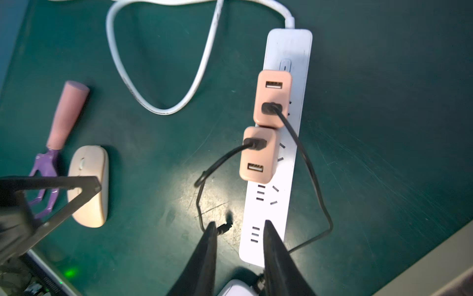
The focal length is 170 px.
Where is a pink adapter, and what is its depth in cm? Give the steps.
Location: (272, 96)
Edge pixels: (255, 96), (289, 100)
Apparent size = sqrt((289 - 255)^2 + (100 - 96)^2) = 34 px
Physical size ≈ 2.6 cm
Depth = focal length * physical size / apparent size = 170 * 2.6 / 34 = 13.0 cm
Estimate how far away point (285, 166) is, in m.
0.169
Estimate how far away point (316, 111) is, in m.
0.188
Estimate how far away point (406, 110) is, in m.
0.171
